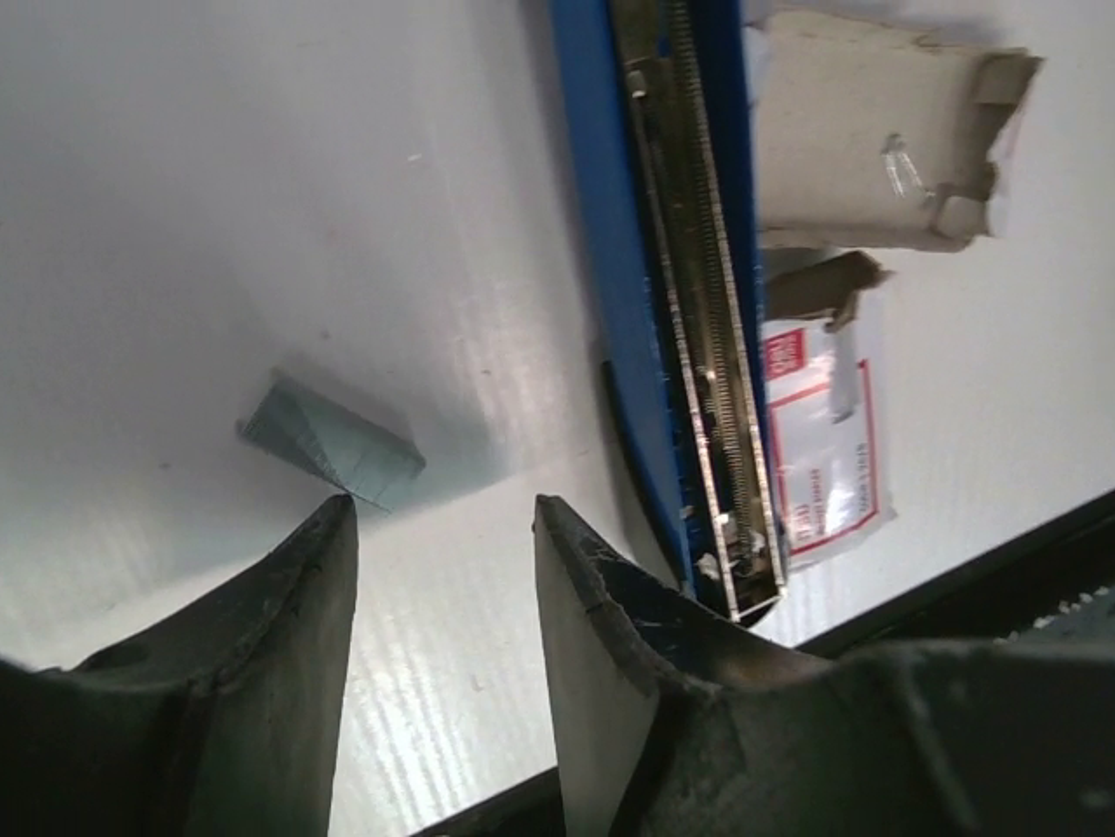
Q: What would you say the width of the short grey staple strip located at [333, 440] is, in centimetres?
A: 1.5cm
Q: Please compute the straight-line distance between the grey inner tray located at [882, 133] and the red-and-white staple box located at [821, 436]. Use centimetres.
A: 6.7cm
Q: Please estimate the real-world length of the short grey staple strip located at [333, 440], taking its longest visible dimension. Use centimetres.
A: 3.6cm
